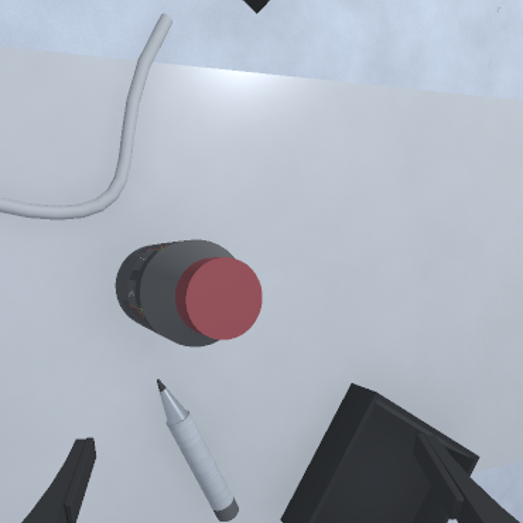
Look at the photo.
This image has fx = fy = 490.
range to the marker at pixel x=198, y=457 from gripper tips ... 15.8 cm
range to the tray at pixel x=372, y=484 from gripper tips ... 24.8 cm
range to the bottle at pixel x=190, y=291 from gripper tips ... 6.8 cm
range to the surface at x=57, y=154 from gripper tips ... 18.5 cm
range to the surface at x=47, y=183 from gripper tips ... 18.0 cm
